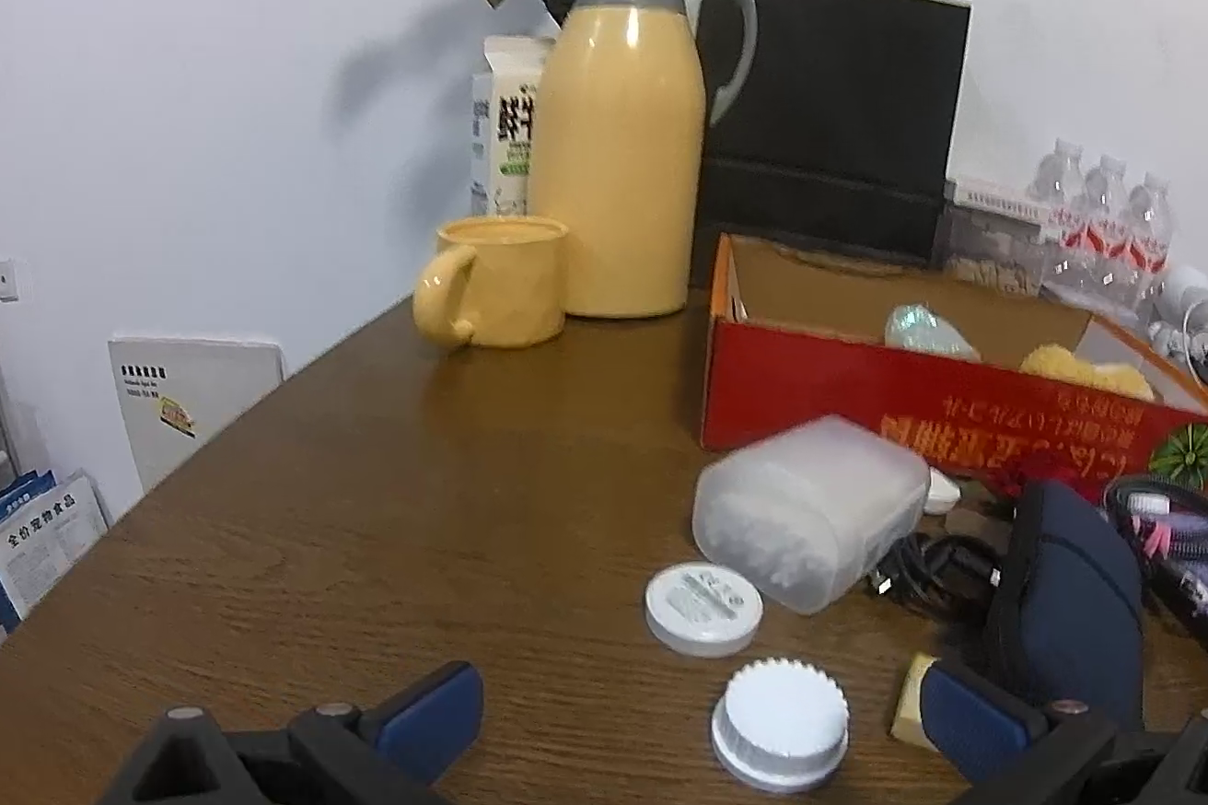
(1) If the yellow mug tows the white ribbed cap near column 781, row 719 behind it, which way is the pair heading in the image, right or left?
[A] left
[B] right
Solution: A
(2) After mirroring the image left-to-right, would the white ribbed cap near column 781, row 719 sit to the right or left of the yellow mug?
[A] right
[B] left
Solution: B
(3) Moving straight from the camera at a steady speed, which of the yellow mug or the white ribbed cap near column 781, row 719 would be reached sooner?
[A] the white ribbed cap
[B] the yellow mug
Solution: A
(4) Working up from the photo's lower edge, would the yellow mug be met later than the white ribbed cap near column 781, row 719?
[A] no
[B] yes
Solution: B
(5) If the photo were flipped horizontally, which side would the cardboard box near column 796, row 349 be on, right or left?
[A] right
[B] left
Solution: B
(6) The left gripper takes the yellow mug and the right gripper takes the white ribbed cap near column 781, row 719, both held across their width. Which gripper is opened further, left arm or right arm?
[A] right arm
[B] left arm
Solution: B
